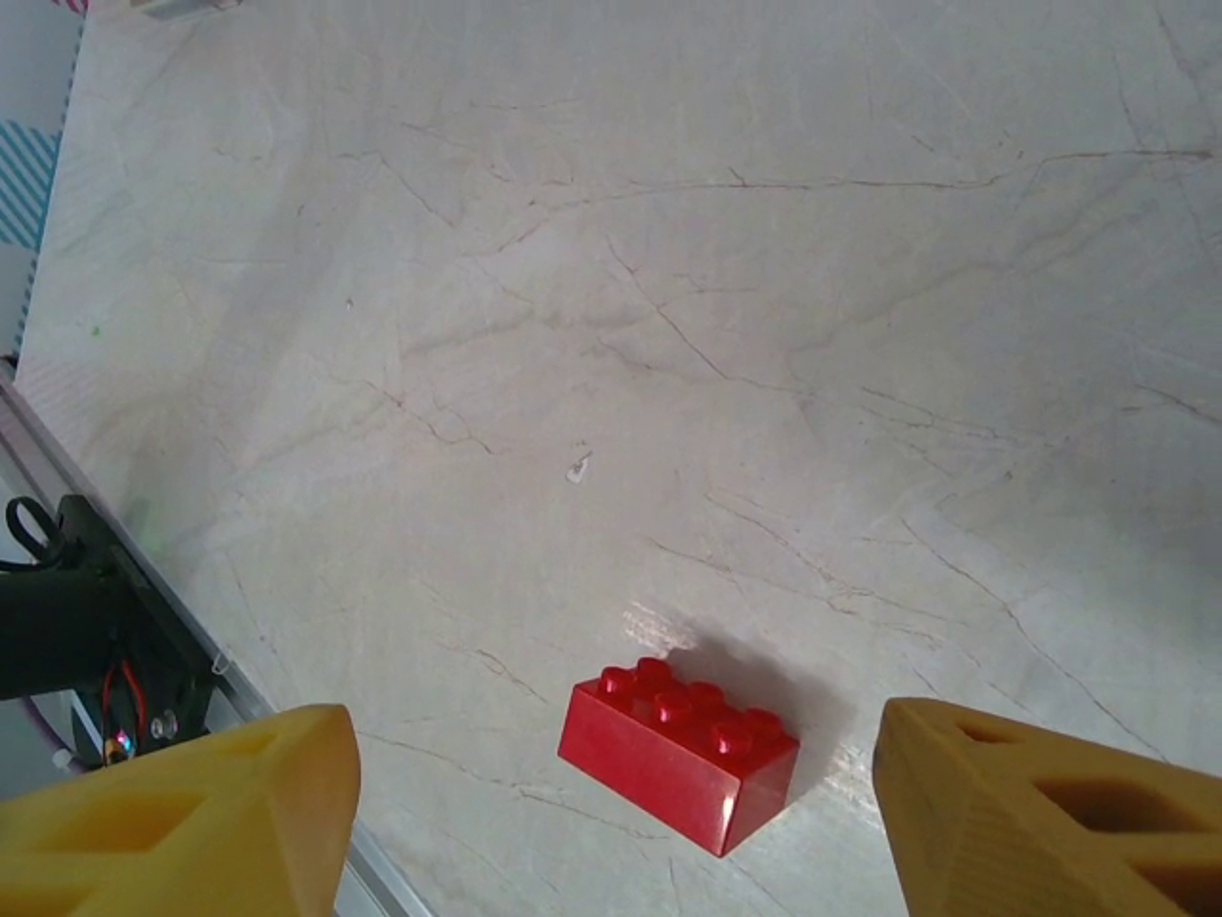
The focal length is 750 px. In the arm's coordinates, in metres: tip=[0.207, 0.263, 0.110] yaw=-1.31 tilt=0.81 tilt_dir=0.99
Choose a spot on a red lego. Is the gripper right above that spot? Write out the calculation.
Red lego: at (707, 765)
Spot straight below the gripper: (862, 649)
Error right in the image ≈ -0.026 m
Error up in the image ≈ -0.022 m
Image right, in the arm's axes = (cos(yaw), sin(yaw)) = (cos(-1.31), sin(-1.31)) = (0.258, -0.966)
Image up, in the arm's axes = (-sin(yaw), cos(yaw)) = (0.966, 0.258)
Move = error right × image right + error up × image up = -0.026 × (0.258, -0.966) + (-0.022) × (0.966, 0.258) = (-0.028, 0.019) m
Target = tip + move = (0.207, 0.263) + (-0.028, 0.019) = (0.179, 0.282) m
Distance to move = √((-0.028)² + 0.019²) = 0.034 m
Lined up (within 0.02 m)? 0.034 ≥ 0.02, so no
